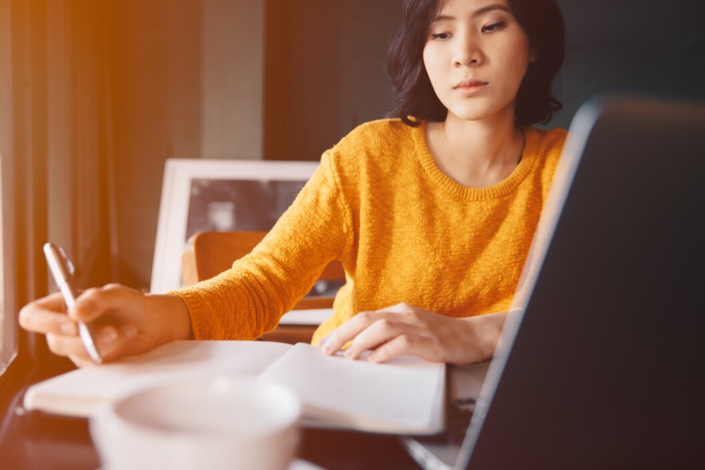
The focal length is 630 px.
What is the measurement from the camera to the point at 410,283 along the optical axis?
1.14 m

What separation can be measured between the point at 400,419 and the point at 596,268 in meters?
0.19

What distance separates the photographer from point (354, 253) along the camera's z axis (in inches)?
47.1

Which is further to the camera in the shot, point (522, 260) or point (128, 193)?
point (128, 193)

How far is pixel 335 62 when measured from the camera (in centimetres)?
284

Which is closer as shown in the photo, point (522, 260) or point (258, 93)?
point (522, 260)

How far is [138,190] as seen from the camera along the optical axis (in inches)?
112

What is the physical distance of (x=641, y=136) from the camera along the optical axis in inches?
12.6

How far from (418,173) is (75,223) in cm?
161

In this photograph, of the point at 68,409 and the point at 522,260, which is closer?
the point at 68,409

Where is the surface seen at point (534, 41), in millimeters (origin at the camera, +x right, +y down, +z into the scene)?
(332, -352, 1150)

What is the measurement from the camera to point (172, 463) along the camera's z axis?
10.7 inches

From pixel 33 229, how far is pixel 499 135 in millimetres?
1158

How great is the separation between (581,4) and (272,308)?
7.29 feet

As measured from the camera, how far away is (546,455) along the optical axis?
15.4 inches

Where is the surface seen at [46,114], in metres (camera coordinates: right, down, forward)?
(-0.84, -0.33, 1.73)

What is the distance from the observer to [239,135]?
2.66 metres

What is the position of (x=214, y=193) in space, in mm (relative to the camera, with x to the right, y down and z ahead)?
(-555, -169, 2539)

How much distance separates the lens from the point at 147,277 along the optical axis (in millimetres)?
2906

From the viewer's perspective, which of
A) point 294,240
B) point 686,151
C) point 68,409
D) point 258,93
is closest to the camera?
point 686,151

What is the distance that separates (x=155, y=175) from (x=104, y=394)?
2.48 metres

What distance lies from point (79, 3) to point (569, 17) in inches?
76.5

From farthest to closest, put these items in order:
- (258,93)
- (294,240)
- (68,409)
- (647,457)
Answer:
(258,93) → (294,240) → (68,409) → (647,457)
